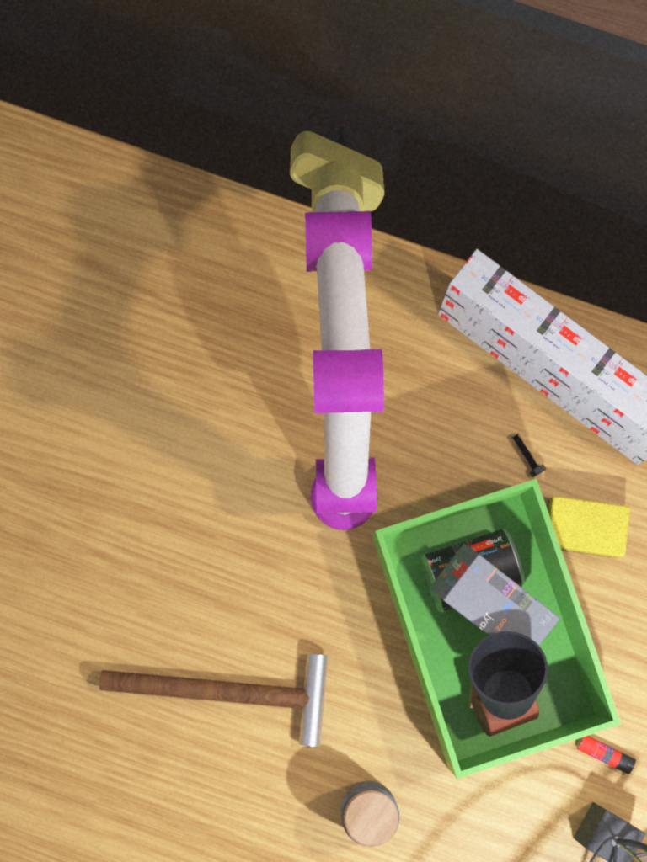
Input: I'd like the distance from the camera to the spot at (439, 352).
[A] 0.41 m [B] 1.93 m [C] 0.89 m
Output: B
Input: What distance is the box at (491, 598) from the camera at?
[A] 2.78 m [B] 1.11 m [C] 1.76 m [D] 4.40 m
Output: C
Input: For the log: distance between the spot at (534, 626) and the jar at (370, 813)?
[A] 0.29 m [B] 0.15 m
Output: A
Input: At what distance from the camera does the bolt at (529, 457) appear?
[A] 1.90 m [B] 3.86 m
Output: A
Input: How far away from the viewer does the spot at (509, 304) sit?
[A] 2.50 m [B] 1.23 m [C] 0.87 m [D] 1.76 m
Output: D
Input: Who's closer to the camera, the sponge at (590, 526) or the spot at (176, 138)?
[A] the sponge at (590, 526) [B] the spot at (176, 138)
Output: A
